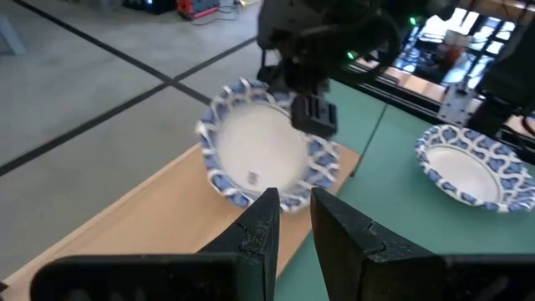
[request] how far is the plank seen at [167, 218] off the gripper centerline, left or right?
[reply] left: 136 millimetres
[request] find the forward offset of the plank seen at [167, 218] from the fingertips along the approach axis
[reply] approx. 186 millimetres
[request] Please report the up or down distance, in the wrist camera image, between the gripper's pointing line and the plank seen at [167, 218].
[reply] down: 132 millimetres
